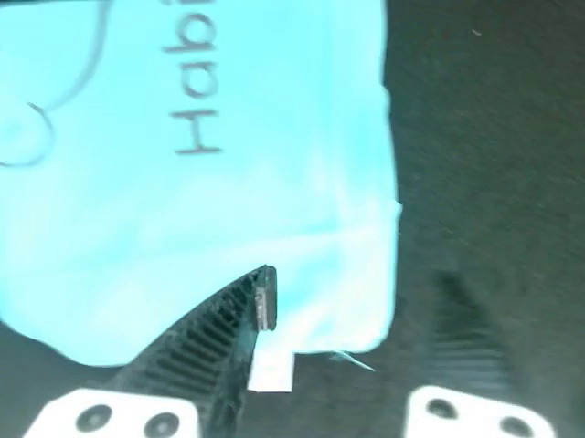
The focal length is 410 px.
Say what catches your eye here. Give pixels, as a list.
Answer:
- small white label [271, 372]

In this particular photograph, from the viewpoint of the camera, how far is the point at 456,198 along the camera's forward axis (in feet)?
0.609

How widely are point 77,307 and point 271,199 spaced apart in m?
0.097

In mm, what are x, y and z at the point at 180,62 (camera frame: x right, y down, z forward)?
(-54, -67, 177)

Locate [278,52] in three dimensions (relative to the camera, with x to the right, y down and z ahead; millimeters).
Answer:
(-12, -71, 175)

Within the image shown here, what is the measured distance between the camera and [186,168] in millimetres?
176

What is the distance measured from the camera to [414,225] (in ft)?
0.617

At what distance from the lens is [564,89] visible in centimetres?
17.7

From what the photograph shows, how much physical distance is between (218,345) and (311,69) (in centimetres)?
12.4

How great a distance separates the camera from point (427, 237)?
18.9 cm

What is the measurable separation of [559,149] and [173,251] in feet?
0.573

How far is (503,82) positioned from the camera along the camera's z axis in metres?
0.176

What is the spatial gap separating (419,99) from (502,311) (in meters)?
0.107

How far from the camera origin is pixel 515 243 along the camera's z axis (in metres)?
0.190

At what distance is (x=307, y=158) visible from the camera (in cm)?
17.4
